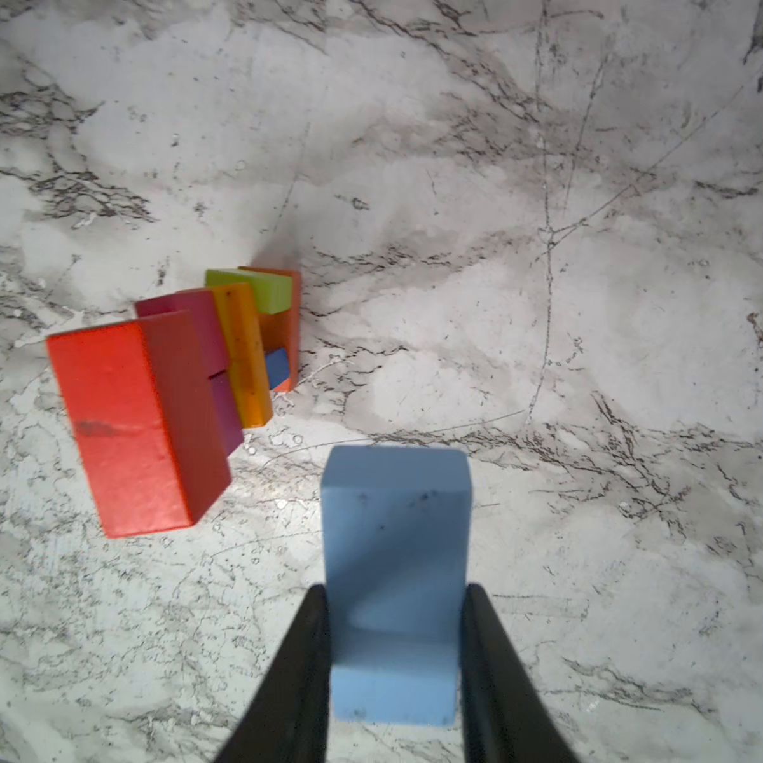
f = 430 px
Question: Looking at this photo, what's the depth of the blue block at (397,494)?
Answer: About 79 mm

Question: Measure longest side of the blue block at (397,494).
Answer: About 58 mm

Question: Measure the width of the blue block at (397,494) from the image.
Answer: About 27 mm

